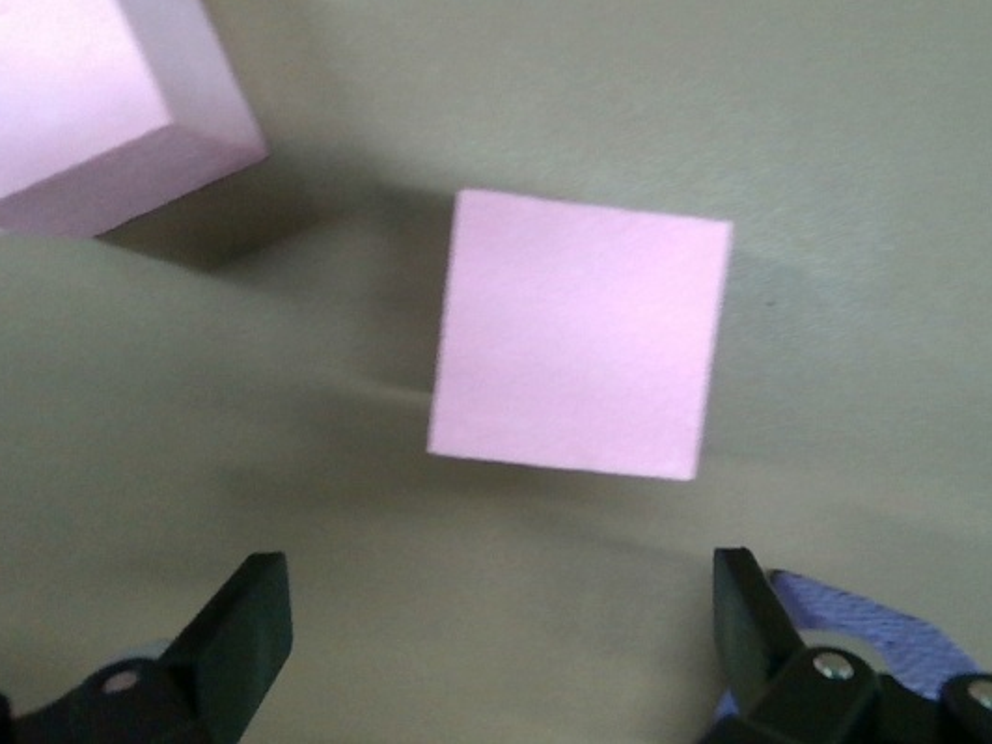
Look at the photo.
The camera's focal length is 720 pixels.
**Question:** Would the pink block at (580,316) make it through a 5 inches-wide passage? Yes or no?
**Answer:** yes

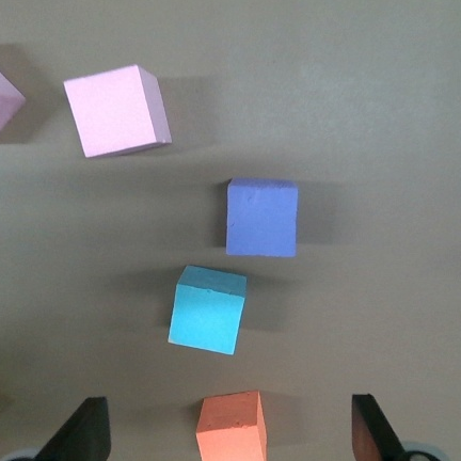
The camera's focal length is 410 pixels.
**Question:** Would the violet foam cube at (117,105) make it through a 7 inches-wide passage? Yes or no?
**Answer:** yes

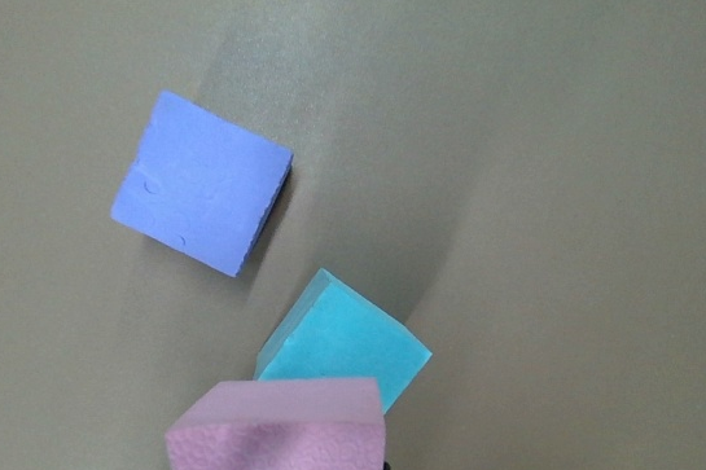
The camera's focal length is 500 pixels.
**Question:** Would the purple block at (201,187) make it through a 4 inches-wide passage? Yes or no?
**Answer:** yes

